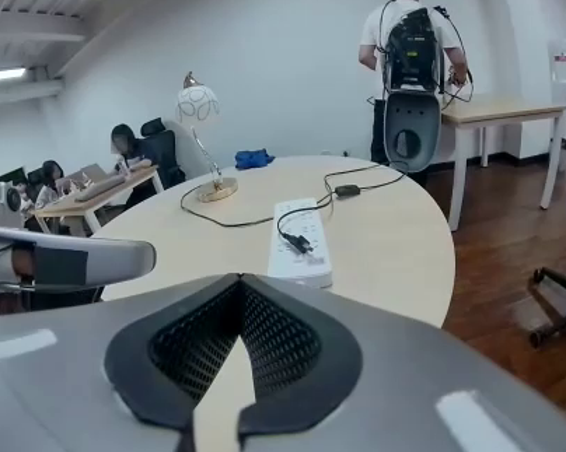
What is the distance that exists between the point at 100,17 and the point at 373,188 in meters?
3.25

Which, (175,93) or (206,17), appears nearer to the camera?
(206,17)

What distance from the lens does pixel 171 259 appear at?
0.39 m

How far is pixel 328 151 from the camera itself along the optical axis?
177.3 centimetres

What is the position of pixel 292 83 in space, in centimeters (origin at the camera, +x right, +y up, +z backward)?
(11.3, 117.1, -150.7)

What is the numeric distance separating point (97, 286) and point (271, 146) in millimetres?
1859

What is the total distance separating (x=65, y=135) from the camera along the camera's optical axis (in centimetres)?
192.9

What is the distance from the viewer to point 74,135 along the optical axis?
1.92m

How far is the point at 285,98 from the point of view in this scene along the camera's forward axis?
5.174ft

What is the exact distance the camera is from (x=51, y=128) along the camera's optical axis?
1.88 metres

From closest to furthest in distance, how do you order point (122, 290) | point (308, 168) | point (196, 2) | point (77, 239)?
1. point (77, 239)
2. point (122, 290)
3. point (308, 168)
4. point (196, 2)

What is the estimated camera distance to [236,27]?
1274mm

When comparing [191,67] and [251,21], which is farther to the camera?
[191,67]

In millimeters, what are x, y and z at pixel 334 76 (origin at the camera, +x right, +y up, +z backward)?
(464, 1185, -1447)

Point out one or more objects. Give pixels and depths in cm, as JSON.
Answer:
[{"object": "strip", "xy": [310, 270], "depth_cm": 28.5}]

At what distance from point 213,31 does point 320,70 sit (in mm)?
1036

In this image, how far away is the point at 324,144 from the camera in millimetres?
1745

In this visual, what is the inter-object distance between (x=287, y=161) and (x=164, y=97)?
5.828 feet
